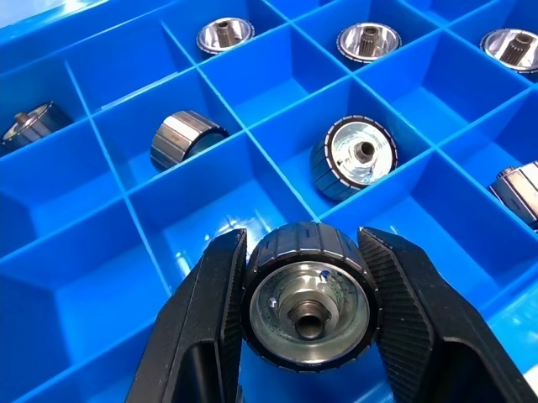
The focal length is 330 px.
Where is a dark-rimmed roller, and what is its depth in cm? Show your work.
Pixel: (307, 306)
Edge pixels: (311, 223), (311, 371)
Span in pixels = 371 - 223 = 148 px
Real span ≈ 3.6 cm
Depth = focal length * real span / span in pixels = 330 * 3.6 / 148 = 8.0 cm
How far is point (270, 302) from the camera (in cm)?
8.0
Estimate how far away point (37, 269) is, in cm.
13.3
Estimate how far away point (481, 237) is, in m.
0.13
